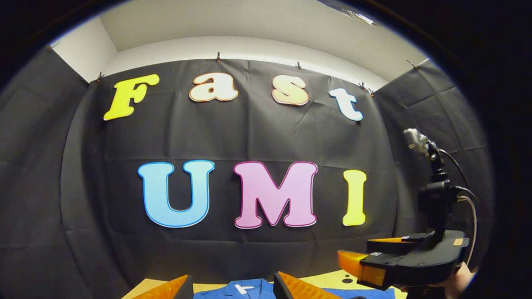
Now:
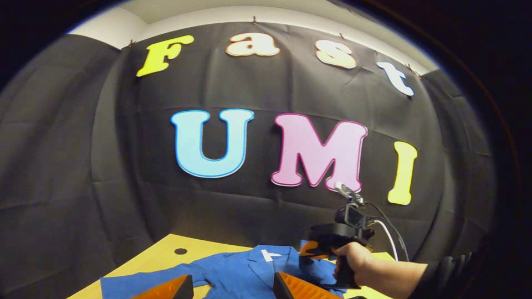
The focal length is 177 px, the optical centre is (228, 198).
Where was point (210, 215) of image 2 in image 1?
[182, 260]
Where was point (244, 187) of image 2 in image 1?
[210, 233]
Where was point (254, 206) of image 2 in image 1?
[221, 249]
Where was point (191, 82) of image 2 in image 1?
[156, 130]
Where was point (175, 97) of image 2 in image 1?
[141, 146]
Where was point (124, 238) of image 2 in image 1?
[101, 285]
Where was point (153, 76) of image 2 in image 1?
[119, 121]
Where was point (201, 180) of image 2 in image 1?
[170, 230]
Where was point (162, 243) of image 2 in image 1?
[140, 287]
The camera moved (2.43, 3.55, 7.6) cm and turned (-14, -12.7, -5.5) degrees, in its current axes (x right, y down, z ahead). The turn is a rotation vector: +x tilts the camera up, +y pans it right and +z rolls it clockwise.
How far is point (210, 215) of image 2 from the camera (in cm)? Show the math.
Match in image 1: (182, 260)
Lens distortion: too large to triangulate
Depth by eye ≈ 85.4 cm
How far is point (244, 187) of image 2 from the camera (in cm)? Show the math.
Match in image 1: (210, 233)
Lens distortion: small
Corrected for the turn = (210, 233) rotated by (14, 12.7, 5.5) degrees = (248, 189)
Shift in x = 248 − 244 = 4 px, too small to triangulate
Depth by eye ≈ 76.6 cm
